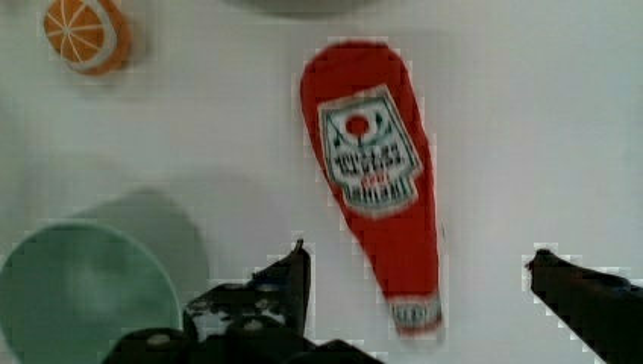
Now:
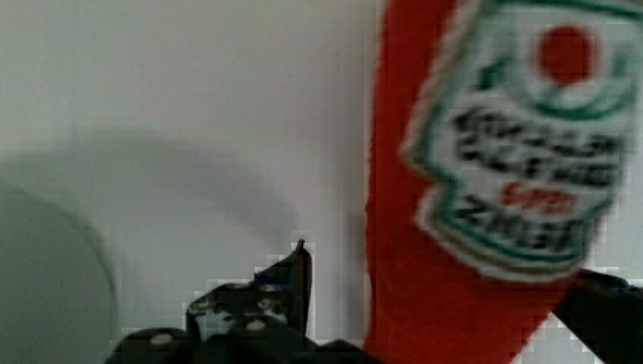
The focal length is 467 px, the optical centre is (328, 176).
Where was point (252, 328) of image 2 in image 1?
on the gripper
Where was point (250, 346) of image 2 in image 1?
on the gripper
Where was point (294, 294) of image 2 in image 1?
on the gripper
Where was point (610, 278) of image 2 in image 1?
on the gripper
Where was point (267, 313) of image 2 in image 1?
on the gripper
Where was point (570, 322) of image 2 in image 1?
on the gripper
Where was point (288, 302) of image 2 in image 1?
on the gripper
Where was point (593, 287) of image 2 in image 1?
on the gripper
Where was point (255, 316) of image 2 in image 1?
on the gripper
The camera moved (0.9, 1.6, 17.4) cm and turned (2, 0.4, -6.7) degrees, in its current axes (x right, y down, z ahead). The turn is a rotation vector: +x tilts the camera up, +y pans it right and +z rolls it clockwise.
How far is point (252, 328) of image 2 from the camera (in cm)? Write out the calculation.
Same point in image 1: it moves with the camera, so can't triangulate
Depth ≈ 9.9 cm
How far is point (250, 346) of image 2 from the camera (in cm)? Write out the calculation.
Same point in image 1: it moves with the camera, so can't triangulate
Depth ≈ 9.3 cm
